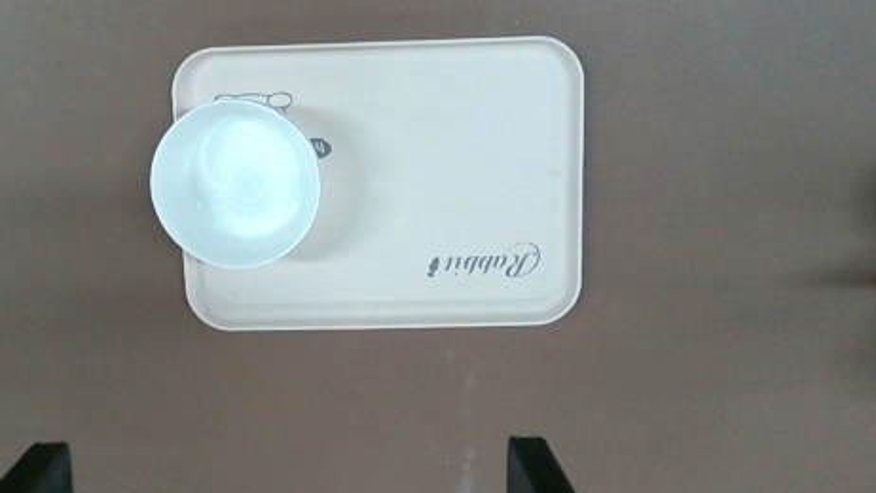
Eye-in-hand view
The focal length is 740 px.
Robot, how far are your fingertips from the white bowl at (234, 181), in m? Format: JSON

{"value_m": 0.397}

